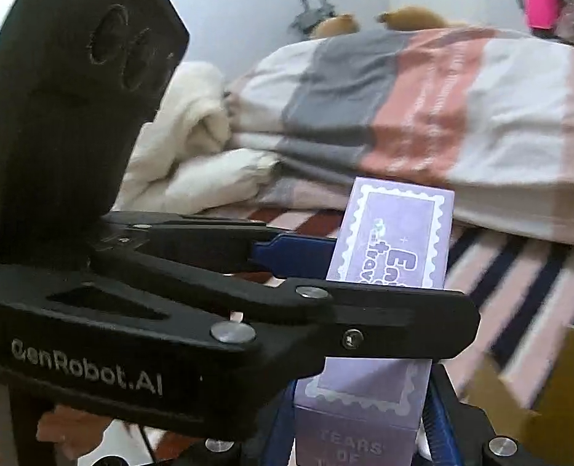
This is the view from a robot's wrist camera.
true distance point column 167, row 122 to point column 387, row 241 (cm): 76
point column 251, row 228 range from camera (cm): 14
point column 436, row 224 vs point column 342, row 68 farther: point column 342, row 68
